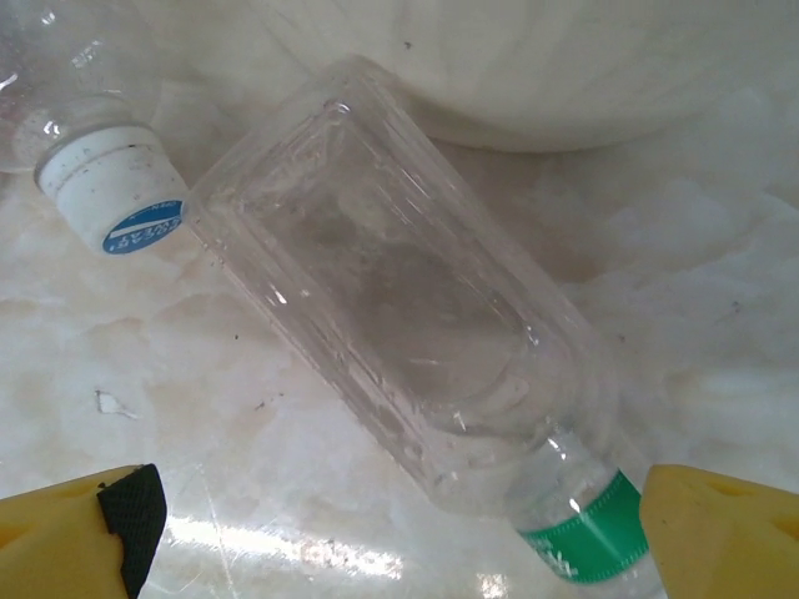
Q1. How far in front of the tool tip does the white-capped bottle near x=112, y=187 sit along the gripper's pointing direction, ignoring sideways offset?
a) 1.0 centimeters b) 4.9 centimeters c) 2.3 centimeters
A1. b)

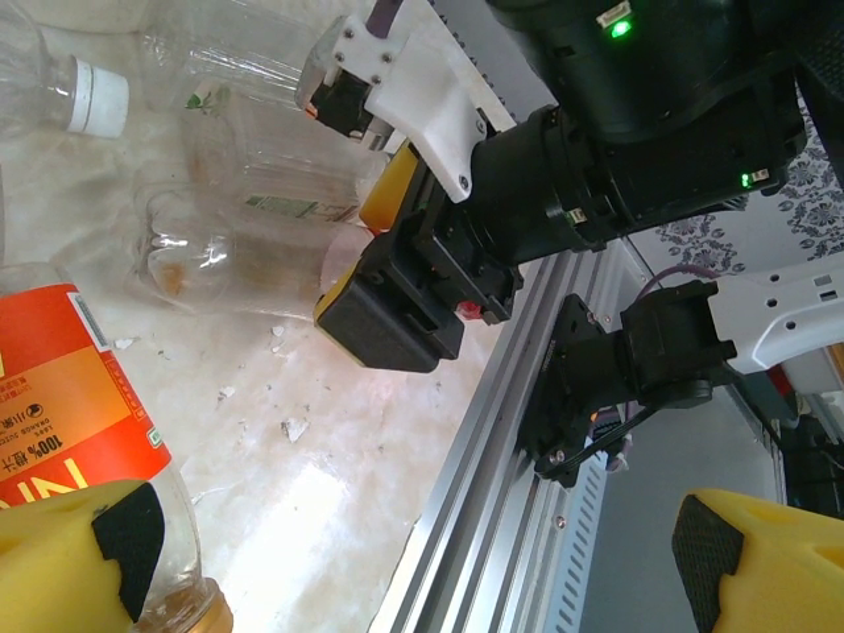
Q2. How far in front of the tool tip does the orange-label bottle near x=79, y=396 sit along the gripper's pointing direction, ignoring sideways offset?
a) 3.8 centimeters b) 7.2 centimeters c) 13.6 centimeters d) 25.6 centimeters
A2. b)

